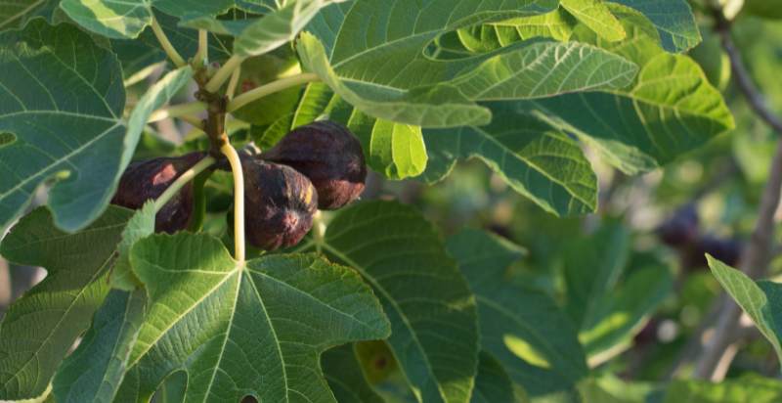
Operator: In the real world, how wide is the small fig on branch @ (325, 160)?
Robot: ~3.3cm
